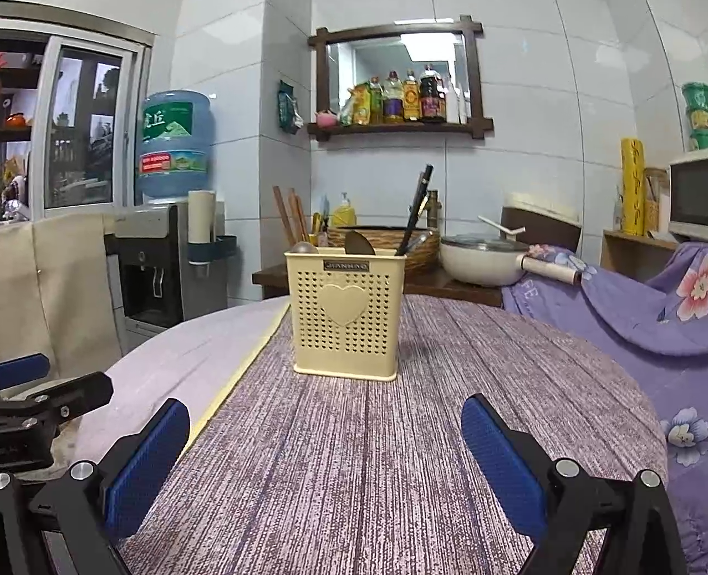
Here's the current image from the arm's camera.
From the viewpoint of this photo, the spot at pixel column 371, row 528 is 19.3cm away.
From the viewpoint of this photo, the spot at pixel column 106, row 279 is 101.4cm away.
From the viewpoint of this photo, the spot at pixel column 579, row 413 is 30.9cm away.
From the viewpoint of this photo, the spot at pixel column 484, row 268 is 89.8cm away.
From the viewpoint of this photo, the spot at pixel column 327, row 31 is 126.1cm away.
